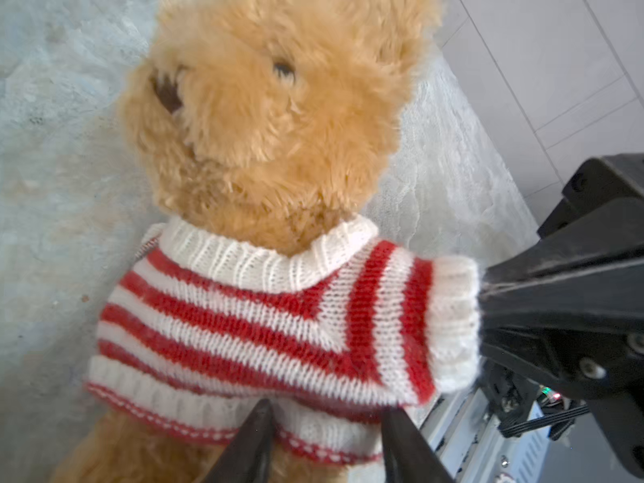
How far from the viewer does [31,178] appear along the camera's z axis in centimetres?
16.2

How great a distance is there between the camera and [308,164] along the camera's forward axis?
0.099m

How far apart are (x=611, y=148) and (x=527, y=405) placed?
1.408 ft

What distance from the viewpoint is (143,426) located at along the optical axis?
9.3 cm

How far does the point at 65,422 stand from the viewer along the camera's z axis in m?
0.133

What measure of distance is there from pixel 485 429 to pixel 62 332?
35.9 cm

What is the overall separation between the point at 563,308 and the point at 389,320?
53 millimetres

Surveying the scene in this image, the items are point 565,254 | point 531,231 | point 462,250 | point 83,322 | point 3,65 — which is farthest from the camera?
point 531,231

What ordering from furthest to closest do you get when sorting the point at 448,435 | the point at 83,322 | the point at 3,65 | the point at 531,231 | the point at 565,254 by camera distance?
the point at 531,231 → the point at 448,435 → the point at 3,65 → the point at 83,322 → the point at 565,254

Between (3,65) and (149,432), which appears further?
(3,65)

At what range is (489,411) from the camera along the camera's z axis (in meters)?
0.278

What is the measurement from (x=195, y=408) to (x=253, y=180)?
75 mm

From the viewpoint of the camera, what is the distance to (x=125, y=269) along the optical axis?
6.62 inches

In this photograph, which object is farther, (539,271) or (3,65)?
(3,65)

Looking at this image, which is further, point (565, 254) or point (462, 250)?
point (462, 250)

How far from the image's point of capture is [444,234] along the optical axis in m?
0.343

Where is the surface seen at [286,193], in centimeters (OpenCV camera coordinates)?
(-1.3, -1.5, 9.7)

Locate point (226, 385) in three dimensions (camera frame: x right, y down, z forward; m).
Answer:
(-0.032, 0.045, 0.088)

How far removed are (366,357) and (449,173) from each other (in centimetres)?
38.6

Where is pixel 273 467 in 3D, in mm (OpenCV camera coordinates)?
(-15, 67, 82)

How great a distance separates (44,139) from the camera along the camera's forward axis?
0.563 feet

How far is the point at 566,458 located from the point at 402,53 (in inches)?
18.13

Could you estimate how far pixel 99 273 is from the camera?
161mm
